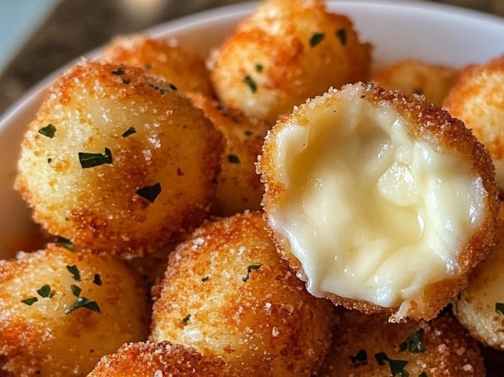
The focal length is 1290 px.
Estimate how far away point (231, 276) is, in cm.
20.7
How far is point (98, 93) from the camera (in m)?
0.209
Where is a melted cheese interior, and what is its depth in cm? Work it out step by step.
Position in the image: (371, 201)
Endpoints: (296, 116), (442, 278)
Size in pixels = √((442 - 296)² + (278 - 116)²) = 218 px
True size ≈ 3.3 cm
Depth = focal length × true size / size in pixels = 1290 × 3.3 / 218 = 19.5 cm
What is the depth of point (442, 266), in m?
0.192
